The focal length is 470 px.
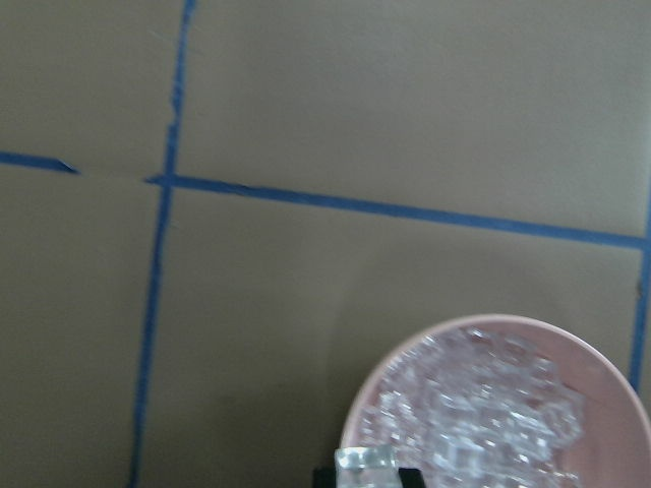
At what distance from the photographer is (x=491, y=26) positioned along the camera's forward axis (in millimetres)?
392

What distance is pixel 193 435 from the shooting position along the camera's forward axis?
391 mm

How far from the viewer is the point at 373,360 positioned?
0.391m

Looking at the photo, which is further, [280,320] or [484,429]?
[280,320]

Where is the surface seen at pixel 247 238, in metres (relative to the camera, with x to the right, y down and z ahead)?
(-0.066, -0.003, 0.391)

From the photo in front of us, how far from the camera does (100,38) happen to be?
0.391 meters

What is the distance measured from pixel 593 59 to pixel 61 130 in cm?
44.8

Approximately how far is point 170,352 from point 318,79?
10.17 inches

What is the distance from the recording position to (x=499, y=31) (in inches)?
15.44

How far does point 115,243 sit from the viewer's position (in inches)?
15.38

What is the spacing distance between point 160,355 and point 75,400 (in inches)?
3.16

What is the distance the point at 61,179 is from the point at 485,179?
0.353 meters

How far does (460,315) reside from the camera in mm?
391

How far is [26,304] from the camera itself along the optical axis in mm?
391

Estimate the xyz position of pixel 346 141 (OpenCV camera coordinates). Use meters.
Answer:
(0.016, -0.084, 0.392)

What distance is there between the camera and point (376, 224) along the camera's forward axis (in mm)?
391

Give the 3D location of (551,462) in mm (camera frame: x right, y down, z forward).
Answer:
(166, 162, 346)

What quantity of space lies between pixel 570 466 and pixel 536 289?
135mm

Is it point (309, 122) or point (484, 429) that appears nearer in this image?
point (484, 429)

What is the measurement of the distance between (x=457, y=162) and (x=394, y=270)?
10.5 centimetres

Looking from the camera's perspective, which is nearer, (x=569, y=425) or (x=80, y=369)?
(x=569, y=425)
